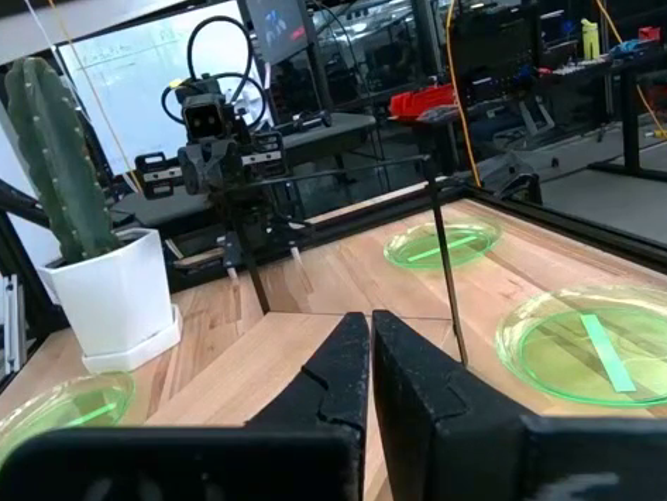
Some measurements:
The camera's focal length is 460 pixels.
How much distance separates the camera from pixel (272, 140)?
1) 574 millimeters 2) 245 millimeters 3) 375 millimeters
1
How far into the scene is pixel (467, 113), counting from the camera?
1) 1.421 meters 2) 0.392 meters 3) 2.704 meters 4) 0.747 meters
3
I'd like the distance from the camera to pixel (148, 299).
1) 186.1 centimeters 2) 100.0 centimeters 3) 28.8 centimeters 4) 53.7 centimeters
4
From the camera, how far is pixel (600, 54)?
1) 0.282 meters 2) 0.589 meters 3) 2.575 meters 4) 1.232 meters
3
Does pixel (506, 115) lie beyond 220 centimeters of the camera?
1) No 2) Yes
2
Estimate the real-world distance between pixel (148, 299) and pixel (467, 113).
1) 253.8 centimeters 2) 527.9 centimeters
1
